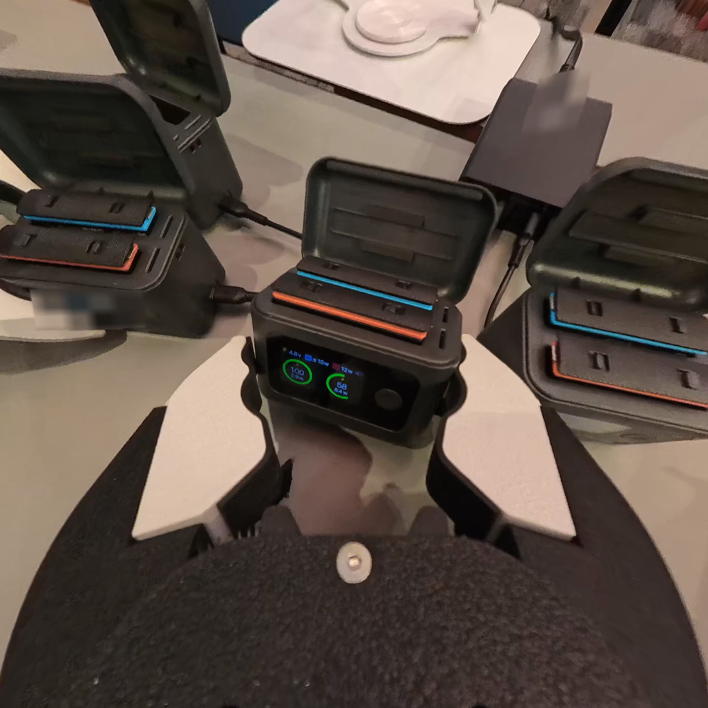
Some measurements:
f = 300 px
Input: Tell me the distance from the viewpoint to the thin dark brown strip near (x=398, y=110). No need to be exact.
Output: Approx. 23 centimetres
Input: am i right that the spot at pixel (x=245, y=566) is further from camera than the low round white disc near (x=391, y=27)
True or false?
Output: False
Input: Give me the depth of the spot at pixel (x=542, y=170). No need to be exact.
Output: Approx. 17 centimetres
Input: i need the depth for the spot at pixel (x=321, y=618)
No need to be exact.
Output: Approx. 4 centimetres
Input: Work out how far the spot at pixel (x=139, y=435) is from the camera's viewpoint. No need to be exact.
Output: Approx. 8 centimetres
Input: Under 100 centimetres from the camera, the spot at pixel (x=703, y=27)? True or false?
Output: False
